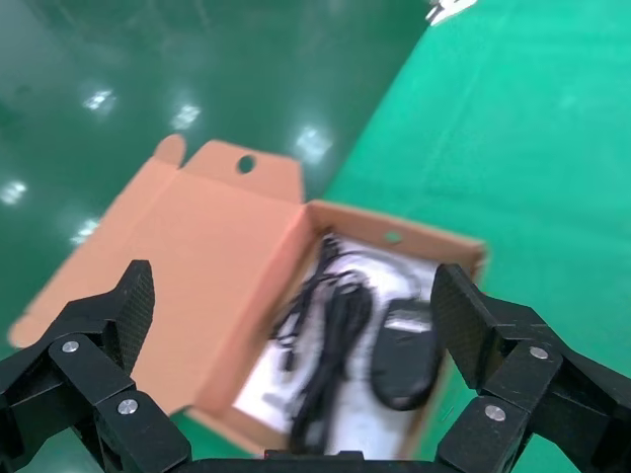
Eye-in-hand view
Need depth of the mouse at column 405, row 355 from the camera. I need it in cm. The depth is 35.0 cm.
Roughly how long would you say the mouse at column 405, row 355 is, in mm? Probably 92 mm.
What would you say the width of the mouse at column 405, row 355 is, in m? 0.051 m or so.
